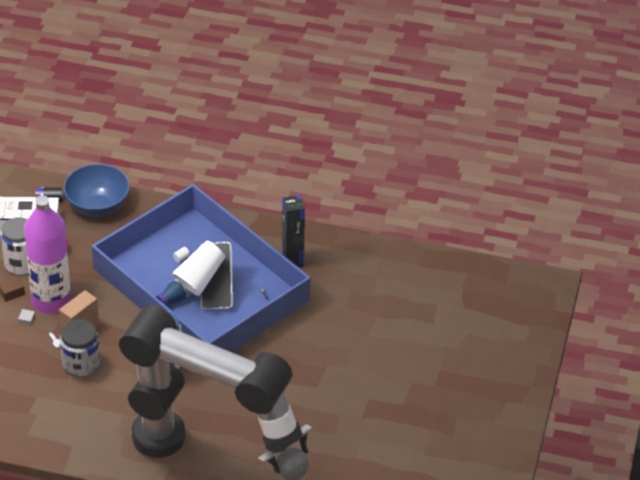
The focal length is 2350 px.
quick q: the battery located at (50, 193) under 4 metres from the cam? True or false?
Answer:
false
Is the block located at (12, 290) out past 10 metres from the camera? True or false?
Answer:
false
What is the distance between the camera and the box located at (293, 229) in m? Number only.
Answer:
5.24
how far away is the bottle located at (47, 258) from the camera in this shot
I need it in m. Number only.
Answer:
5.09
